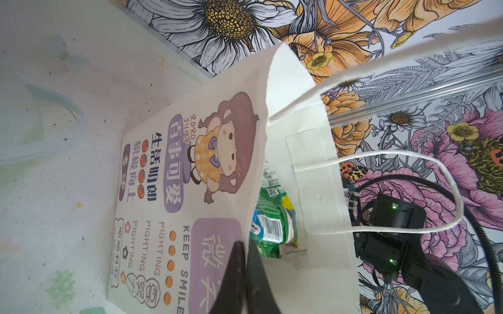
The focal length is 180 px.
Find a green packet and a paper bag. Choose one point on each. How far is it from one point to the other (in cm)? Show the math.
Green packet: at (273, 230), depth: about 19.0 cm
Paper bag: at (194, 153), depth: about 14.0 cm
Gap across the image: about 10.5 cm
Depth gap = 19.0 - 14.0 = 5.0 cm
Straight-line distance = sqrt(gap across the image^2 + depth gap^2) = sqrt(10.5^2 + 5.0^2) = 11.6 cm
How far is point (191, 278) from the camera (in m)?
0.123
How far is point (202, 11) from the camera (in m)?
0.350
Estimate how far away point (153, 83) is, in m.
0.335
